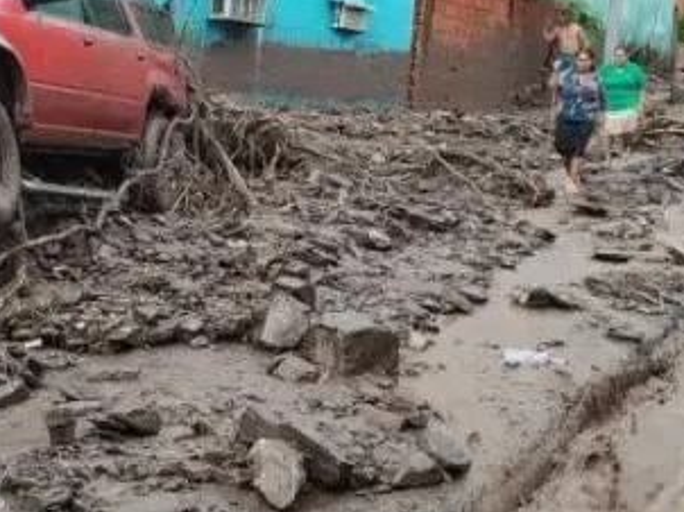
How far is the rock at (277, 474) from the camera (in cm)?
448.8
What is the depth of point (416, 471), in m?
4.80
